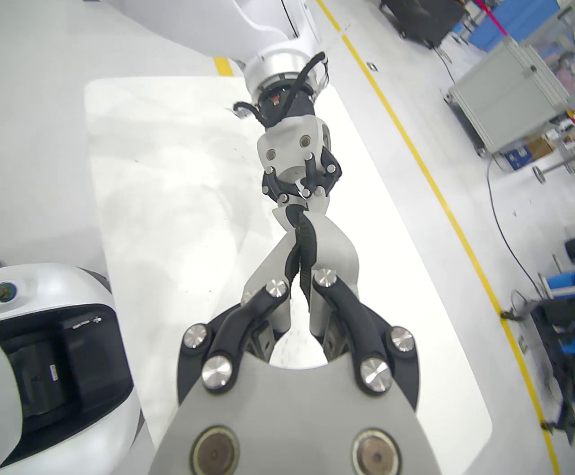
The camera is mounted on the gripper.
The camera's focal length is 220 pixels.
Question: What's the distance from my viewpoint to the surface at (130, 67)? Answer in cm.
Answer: 116.4

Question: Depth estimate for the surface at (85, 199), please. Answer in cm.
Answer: 88.1

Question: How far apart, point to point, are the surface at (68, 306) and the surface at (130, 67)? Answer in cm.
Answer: 140.2

